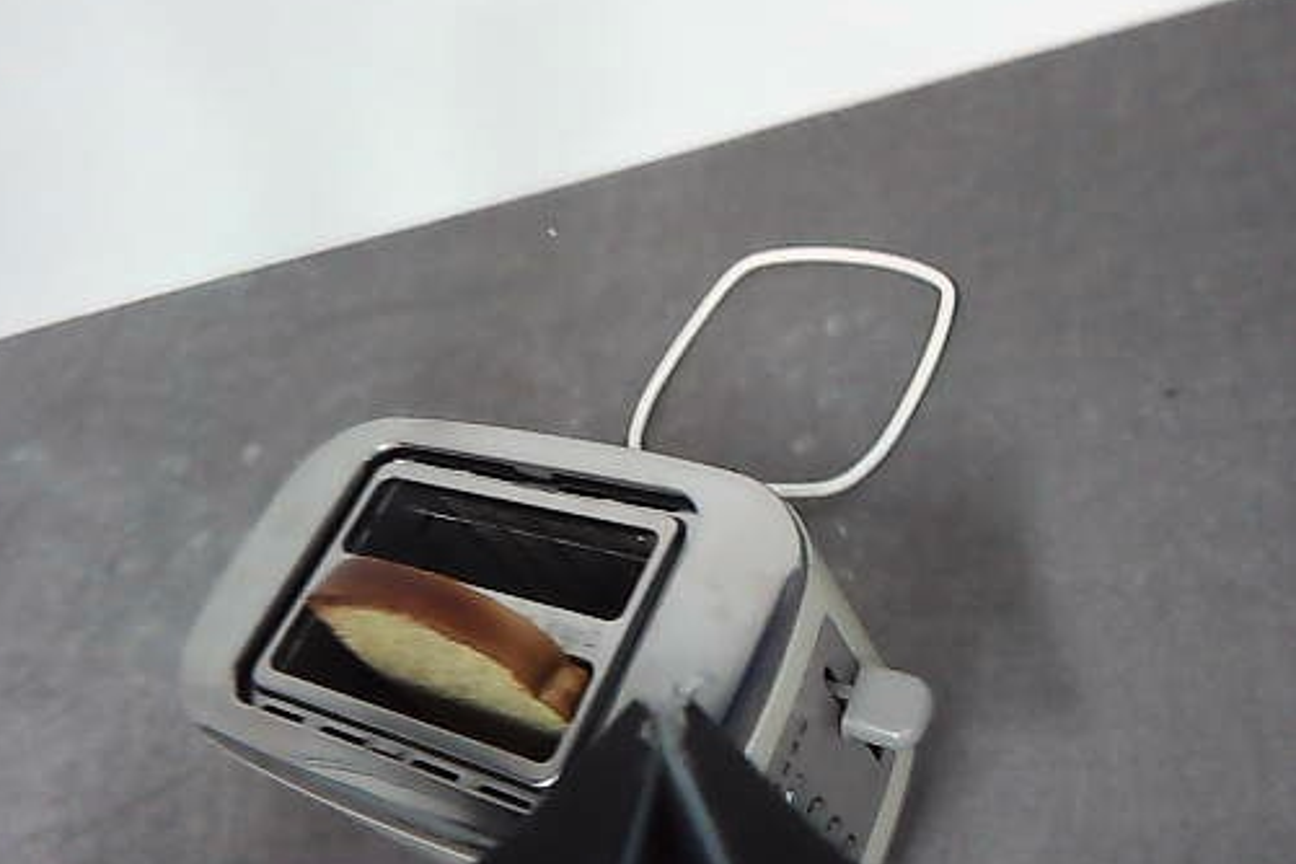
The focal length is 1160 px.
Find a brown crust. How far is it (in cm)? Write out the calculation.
Location: (441, 604)
Endpoints: (331, 571), (584, 682)
Size in pixels = sqrt((584 - 331)^2 + (682 - 571)^2) = 276 px
Real size: about 9.7 cm
Distance from the camera = focal length * real size / size in pixels = 1160 * 9.7 / 276 = 40.8 cm
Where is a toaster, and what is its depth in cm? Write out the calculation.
Location: (671, 572)
Endpoints: (250, 763), (820, 561)
Size in pixels = sqrt((820 - 250)^2 + (763 - 561)^2) = 605 px
Real size: about 22.2 cm
Distance from the camera = focal length * real size / size in pixels = 1160 * 22.2 / 605 = 42.6 cm
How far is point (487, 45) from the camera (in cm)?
77.0
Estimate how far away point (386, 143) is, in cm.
84.6
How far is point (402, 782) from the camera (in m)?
0.392
